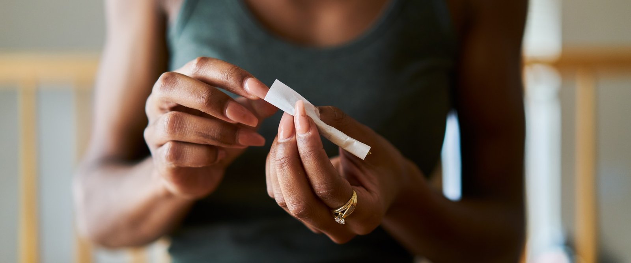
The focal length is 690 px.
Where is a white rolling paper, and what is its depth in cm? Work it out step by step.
Pixel: (327, 131)
Edges: (270, 88), (364, 155)
Apparent span = sqrt((364 - 270)^2 + (155 - 88)^2) = 115 px
Actual span ≈ 7.2 cm
Depth = focal length * actual span / apparent span = 690 * 7.2 / 115 = 43.2 cm
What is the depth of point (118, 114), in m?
0.626
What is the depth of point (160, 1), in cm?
62.7
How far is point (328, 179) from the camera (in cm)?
41.5
